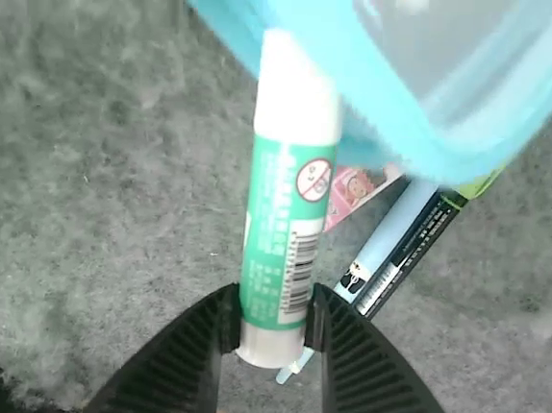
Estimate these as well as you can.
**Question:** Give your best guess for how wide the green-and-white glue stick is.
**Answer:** 2.0 centimetres

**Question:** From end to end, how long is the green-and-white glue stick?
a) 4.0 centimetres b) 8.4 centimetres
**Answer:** b

